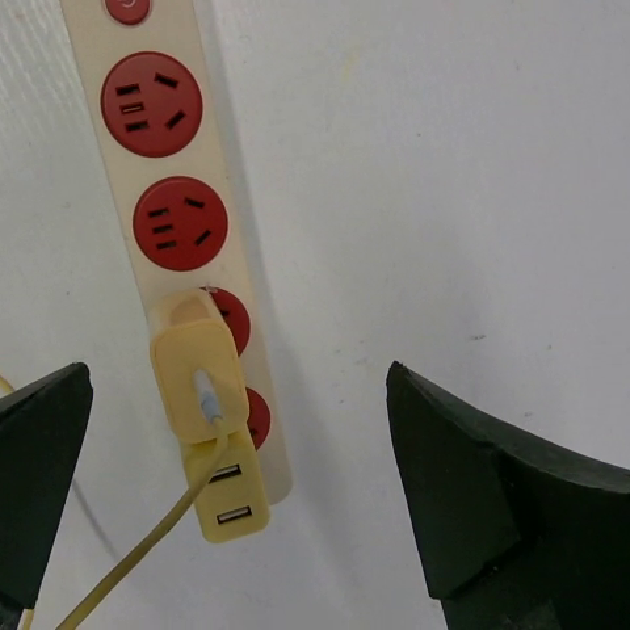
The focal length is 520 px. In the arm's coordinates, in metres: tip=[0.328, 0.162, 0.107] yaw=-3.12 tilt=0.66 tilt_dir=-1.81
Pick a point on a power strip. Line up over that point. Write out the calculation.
Power strip: at (141, 59)
Where the gripper would land: (228, 357)
Gap right in the picture ≈ -0.024 m
Gap up in the picture ≈ 0.097 m
Picture right, in the arm's axes = (cos(yaw), sin(yaw)) = (cos(-3.12), sin(-3.12)) = (-1.000, -0.022)
Picture up, in the arm's axes = (-sin(yaw), cos(yaw)) = (0.022, -1.000)
Move = gap right * picture right + gap up * picture up = -0.024 * (-1.000, -0.022) + 0.097 * (0.022, -1.000) = (0.026, -0.096) m
New position = tip + move = (0.328, 0.162) + (0.026, -0.096) = (0.354, 0.066) m
Length of the move = sqrt(0.026^2 + (-0.096)^2) = 0.099 m
Lined up already (within 0.02 m)? 0.099 >= 0.02, so no
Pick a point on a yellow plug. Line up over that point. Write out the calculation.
Yellow plug: at (193, 337)
Where the gripper would land: (228, 357)
Gap right in the picture ≈ -0.011 m
Gap up in the picture ≈ 0.007 m
Picture right, in the arm's axes = (cos(yaw), sin(yaw)) = (cos(-3.12), sin(-3.12)) = (-1.000, -0.022)
Picture up, in the arm's axes = (-sin(yaw), cos(yaw)) = (0.022, -1.000)
Move = gap right * picture right + gap up * picture up = -0.011 * (-1.000, -0.022) + 0.007 * (0.022, -1.000) = (0.011, -0.007) m
New position = tip + move = (0.328, 0.162) + (0.011, -0.007) = (0.339, 0.155) m
Length of the move = sqrt(0.011^2 + (-0.007)^2) = 0.013 m
Lined up already (within 0.02 m)? 0.013 < 0.02, so yes
